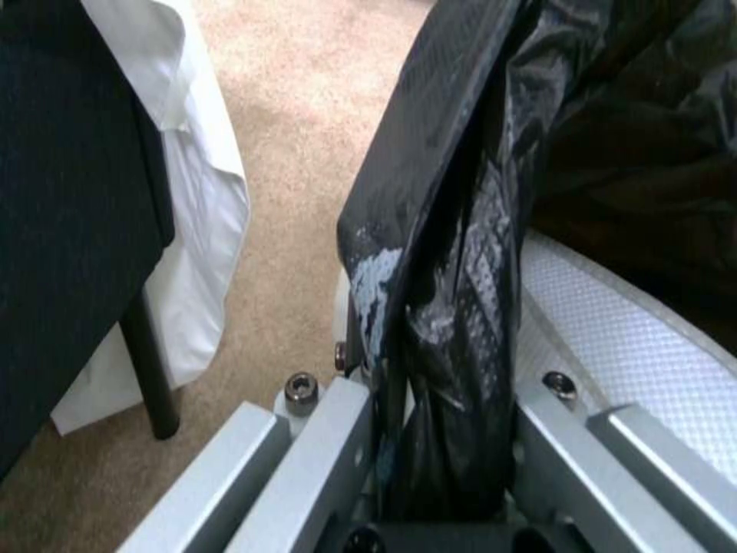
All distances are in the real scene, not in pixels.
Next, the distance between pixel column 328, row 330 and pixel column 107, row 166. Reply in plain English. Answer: A string stretched from pixel column 328, row 330 to pixel column 107, row 166 would measure 33.2cm.
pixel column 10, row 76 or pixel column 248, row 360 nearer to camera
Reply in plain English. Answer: In this photo, of pixel column 10, row 76 and pixel column 248, row 360, the one closer to the camera is pixel column 10, row 76.
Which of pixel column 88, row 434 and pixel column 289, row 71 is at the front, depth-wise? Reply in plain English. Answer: Weighing pixel column 88, row 434 against pixel column 289, row 71 for camera distance, the nearer is pixel column 88, row 434.
